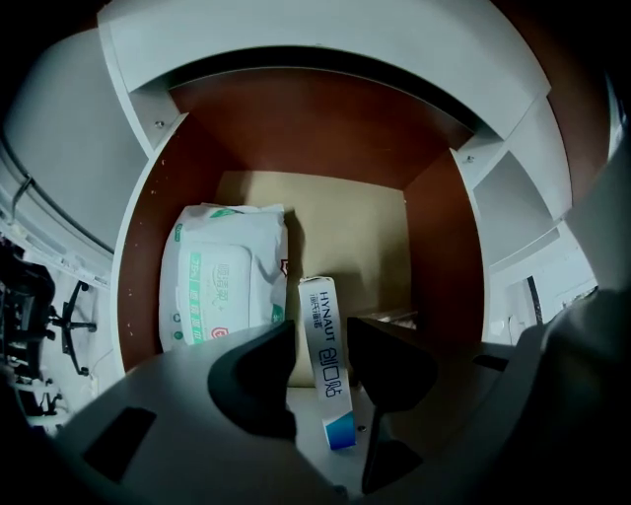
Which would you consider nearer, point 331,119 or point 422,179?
point 331,119

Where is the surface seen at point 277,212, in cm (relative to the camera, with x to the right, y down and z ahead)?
(-3.8, -3.7, 14.1)

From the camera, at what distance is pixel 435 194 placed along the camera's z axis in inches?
5.42

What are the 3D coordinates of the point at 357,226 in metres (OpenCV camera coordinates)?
(0.052, -0.030, 0.181)

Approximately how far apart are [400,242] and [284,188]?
16.9cm

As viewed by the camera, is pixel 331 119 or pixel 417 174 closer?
pixel 331 119

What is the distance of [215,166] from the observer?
15.9cm

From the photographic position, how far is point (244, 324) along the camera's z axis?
10.0 centimetres

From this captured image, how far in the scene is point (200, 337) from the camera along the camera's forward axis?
93 millimetres

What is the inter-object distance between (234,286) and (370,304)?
0.470 ft

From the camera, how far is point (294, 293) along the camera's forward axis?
0.159m

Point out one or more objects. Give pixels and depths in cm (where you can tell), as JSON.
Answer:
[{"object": "desk drawer", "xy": [444, 246], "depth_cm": 12.6}, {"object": "white-and-green wipes pack", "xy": [218, 276], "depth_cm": 10.3}, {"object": "small narrow white box", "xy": [321, 306]}]

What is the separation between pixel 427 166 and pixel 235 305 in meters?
0.251

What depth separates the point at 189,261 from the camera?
0.100 metres

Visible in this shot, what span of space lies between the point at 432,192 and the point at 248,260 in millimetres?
207

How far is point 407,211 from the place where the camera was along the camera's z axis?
0.191 metres

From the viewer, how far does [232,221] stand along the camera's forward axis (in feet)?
0.397

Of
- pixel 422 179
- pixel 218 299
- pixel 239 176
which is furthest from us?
pixel 239 176
